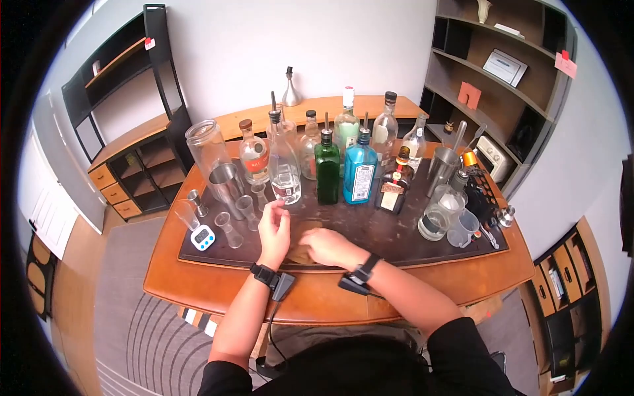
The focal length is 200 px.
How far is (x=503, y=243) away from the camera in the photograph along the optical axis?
0.491m

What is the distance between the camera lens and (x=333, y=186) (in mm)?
560

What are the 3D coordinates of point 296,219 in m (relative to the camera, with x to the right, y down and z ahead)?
(-0.090, 0.040, 0.581)

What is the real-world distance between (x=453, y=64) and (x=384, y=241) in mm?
1810

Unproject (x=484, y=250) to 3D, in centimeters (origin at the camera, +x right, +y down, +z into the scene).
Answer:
(49.9, 14.4, 49.1)

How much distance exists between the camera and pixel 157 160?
1196 millimetres

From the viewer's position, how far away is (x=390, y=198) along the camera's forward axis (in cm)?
54.9

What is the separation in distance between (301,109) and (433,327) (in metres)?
1.533

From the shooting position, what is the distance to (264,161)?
0.601m

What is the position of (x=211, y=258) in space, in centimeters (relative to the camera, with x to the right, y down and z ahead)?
(-33.7, 15.5, 51.0)

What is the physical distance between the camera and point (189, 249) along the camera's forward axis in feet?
1.656

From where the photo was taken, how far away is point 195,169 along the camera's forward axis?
709mm

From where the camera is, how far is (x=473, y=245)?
0.512 meters

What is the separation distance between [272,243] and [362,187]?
29.1 cm

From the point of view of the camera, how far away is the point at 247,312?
0.348m

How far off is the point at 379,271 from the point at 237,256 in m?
0.410

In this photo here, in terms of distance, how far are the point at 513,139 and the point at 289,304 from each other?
55.37 inches

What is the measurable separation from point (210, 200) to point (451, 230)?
0.804 m
